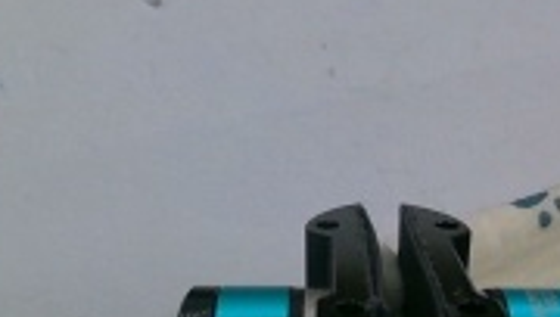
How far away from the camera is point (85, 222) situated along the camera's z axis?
0.159 m

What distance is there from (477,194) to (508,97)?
5.0 cm

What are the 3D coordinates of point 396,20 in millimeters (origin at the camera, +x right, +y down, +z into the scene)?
(42, -48, 244)

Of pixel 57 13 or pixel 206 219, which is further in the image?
pixel 57 13

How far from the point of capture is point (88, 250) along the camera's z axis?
0.155 meters

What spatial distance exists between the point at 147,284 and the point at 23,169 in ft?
0.139

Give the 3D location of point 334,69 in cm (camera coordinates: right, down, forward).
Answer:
(1.8, -2.8, 21.8)

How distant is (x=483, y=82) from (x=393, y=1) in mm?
46

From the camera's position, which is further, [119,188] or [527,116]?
[527,116]

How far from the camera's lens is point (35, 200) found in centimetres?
16.0

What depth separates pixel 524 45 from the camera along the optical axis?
255 millimetres

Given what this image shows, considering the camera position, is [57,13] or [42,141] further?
[57,13]

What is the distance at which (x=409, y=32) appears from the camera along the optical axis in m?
0.240

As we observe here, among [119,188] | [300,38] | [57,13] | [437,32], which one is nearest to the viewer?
[119,188]

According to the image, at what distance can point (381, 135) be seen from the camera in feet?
0.667

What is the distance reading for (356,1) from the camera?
0.805 feet

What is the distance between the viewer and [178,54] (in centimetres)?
20.4

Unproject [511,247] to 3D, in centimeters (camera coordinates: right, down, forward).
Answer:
(5.3, 2.0, 14.9)

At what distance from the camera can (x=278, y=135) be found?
0.193 m

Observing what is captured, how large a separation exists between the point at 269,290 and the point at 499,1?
0.723 feet

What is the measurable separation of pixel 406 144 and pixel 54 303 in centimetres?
11.0

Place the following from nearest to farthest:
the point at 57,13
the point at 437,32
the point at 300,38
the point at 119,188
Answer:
1. the point at 119,188
2. the point at 57,13
3. the point at 300,38
4. the point at 437,32

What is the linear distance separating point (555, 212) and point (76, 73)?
130mm
